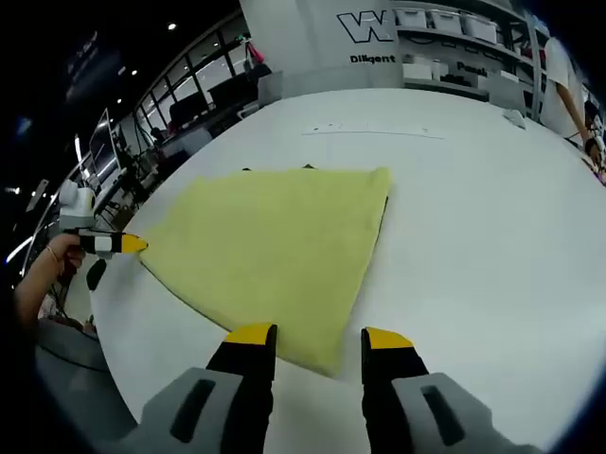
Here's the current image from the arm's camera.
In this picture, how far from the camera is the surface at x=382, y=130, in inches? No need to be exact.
13 inches.
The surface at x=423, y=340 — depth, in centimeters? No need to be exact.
11 centimeters.
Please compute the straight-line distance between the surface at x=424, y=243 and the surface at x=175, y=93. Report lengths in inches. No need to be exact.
210 inches.
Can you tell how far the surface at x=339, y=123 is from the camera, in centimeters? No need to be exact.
39 centimeters.
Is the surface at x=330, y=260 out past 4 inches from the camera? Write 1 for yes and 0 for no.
1
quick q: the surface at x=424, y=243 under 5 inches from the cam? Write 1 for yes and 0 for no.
0
